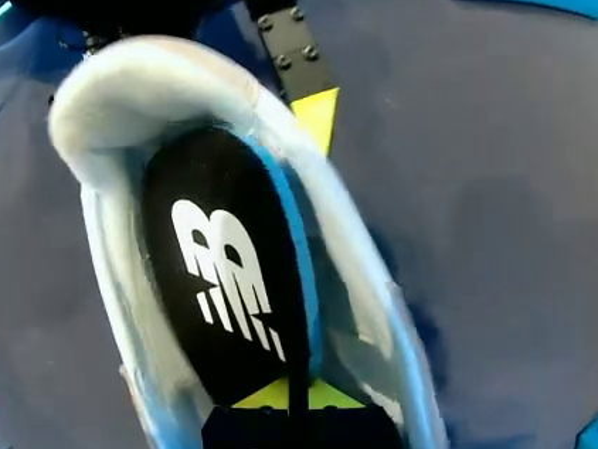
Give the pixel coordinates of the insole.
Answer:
(231, 272)

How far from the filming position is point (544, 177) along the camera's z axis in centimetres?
15.4

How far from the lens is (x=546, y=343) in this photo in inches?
5.71

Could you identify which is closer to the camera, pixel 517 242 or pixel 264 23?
pixel 264 23

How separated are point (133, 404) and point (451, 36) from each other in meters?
0.349

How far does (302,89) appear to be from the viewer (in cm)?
11.4

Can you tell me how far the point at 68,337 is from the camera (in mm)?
167

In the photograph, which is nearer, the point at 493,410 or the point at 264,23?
the point at 264,23

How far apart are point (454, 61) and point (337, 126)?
101mm

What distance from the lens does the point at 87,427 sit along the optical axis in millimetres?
160

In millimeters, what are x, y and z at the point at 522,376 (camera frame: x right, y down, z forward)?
(157, 99, 145)

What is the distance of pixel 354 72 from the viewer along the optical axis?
0.166 metres

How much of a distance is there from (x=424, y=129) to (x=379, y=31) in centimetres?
7.8

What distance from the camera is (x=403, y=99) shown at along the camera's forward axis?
0.163 meters

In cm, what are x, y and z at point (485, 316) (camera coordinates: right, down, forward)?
(11.5, 5.2, 15.1)

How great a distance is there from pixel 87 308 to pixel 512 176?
0.301 m

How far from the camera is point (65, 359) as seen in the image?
166 millimetres

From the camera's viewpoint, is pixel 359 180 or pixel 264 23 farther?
pixel 359 180
